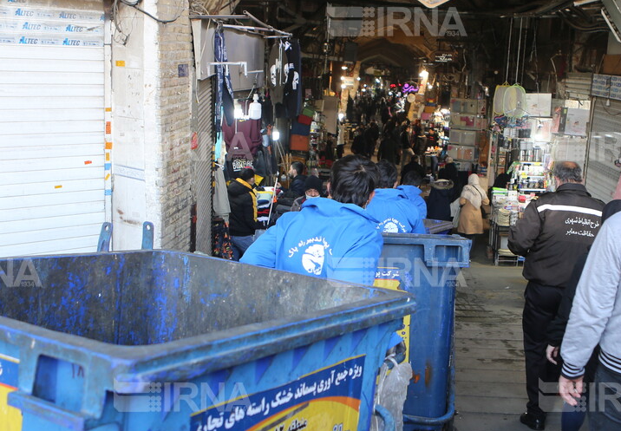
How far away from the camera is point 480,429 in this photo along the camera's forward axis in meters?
5.07

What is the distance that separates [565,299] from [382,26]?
11.3 meters

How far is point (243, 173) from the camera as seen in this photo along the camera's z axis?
9.20 meters

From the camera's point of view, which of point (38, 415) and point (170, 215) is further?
point (170, 215)

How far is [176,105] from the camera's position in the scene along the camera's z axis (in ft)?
22.3

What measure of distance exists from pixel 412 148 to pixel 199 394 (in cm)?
1937

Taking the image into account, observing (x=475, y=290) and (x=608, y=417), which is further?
(x=475, y=290)

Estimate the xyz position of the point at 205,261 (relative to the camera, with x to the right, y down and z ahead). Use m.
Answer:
(-0.47, 0.21, 3.41)

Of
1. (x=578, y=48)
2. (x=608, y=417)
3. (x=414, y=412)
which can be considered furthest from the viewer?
(x=578, y=48)

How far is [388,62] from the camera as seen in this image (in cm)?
2721

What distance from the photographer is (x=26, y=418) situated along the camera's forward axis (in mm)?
2106

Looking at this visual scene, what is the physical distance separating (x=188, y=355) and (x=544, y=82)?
13.1m

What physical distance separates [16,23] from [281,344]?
4.51 m

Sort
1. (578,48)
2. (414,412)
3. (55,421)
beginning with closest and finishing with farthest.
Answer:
(55,421) < (414,412) < (578,48)

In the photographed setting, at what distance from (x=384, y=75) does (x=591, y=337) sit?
85.0 ft

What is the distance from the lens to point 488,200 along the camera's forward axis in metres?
12.6

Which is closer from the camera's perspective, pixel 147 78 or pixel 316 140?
pixel 147 78

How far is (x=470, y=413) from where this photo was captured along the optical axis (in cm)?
537

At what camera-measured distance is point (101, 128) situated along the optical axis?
6429 millimetres

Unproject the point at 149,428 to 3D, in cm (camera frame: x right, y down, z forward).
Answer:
(-40, 54, 194)

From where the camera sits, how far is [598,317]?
3.11m

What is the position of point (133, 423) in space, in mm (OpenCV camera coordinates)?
(-443, 525, 1931)

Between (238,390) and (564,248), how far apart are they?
3.37m
